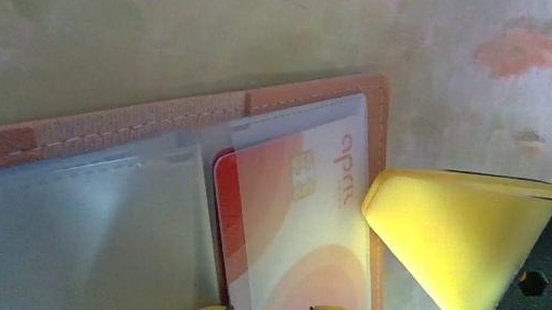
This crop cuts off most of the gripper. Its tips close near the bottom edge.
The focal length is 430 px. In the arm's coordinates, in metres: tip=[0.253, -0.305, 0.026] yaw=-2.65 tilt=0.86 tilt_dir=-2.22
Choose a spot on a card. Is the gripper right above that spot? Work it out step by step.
Card: pixel (297, 221)
Spot straight below the gripper: (249, 289)
Offset right in the image ≈ 0.017 m
Offset up in the image ≈ 0.013 m
Image right, in the arm's axes = (cos(yaw), sin(yaw)) = (cos(-2.65), sin(-2.65)) = (-0.882, -0.472)
Image up, in the arm's axes = (-sin(yaw), cos(yaw)) = (0.472, -0.882)
Move = offset right * image right + offset up * image up = 0.017 * (-0.882, -0.472) + 0.013 * (0.472, -0.882) = (-0.009, -0.019) m
New position = tip + move = (0.253, -0.305) + (-0.009, -0.019) = (0.244, -0.324) m
Distance to move = sqrt((-0.009)^2 + (-0.019)^2) = 0.021 m
Lined up (within 0.02 m)? 0.021 >= 0.02, so no
